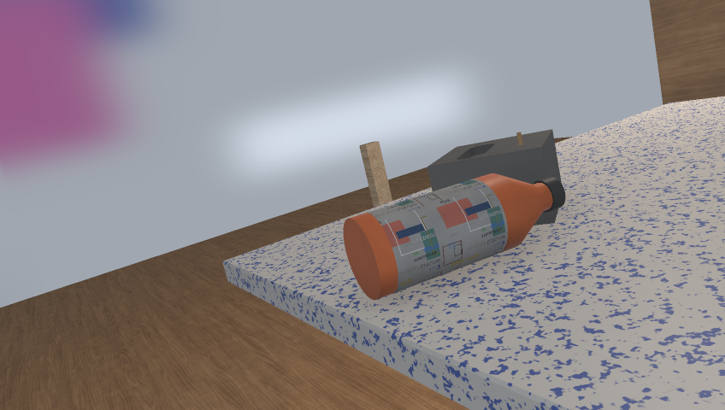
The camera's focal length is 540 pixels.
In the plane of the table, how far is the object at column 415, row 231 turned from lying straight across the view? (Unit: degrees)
Around 23°

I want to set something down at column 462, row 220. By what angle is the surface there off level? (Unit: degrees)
Around 69°

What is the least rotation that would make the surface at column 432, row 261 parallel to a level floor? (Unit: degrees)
Around 70°

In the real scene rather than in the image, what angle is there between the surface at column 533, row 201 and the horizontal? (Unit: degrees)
Around 78°

